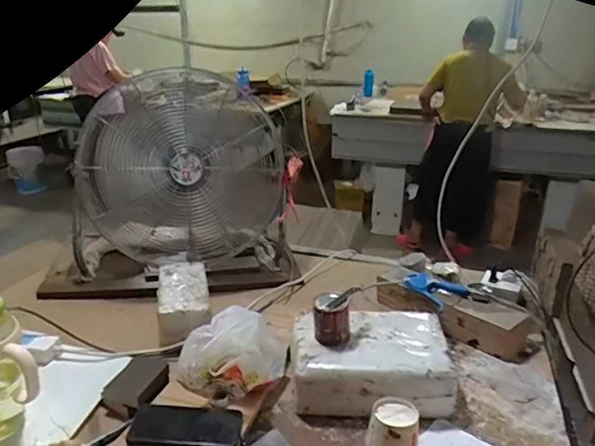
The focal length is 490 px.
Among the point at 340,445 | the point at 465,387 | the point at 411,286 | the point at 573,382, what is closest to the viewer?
the point at 340,445

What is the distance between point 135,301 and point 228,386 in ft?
1.36

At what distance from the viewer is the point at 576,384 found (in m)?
1.85

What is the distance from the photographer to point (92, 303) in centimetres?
114.8

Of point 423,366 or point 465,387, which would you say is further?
point 465,387

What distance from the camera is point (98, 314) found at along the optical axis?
3.733 feet

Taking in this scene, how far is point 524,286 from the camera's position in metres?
1.14

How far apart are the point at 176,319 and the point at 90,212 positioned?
14.86 inches

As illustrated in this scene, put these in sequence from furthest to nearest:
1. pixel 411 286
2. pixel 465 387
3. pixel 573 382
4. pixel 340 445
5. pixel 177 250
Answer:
pixel 573 382, pixel 177 250, pixel 411 286, pixel 465 387, pixel 340 445

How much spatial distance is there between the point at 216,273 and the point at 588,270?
1.29m

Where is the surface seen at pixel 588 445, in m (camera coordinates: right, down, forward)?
(1.032, 0.787, 1.747)

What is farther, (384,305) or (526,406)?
(384,305)

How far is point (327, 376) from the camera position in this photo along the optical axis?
0.81 meters

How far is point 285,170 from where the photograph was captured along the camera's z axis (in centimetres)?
129.6

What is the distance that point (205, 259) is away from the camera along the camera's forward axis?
49.19 inches

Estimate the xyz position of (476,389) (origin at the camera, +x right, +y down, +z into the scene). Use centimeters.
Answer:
(32.0, 29.8, 88.1)

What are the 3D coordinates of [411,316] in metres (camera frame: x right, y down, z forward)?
(0.220, 0.179, 0.950)

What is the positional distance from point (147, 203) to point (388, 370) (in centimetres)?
70.8

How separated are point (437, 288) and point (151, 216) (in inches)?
27.21

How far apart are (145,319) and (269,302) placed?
285 millimetres

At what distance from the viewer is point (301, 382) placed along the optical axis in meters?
0.81

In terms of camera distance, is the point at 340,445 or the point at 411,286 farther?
the point at 411,286

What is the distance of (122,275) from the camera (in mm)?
1424
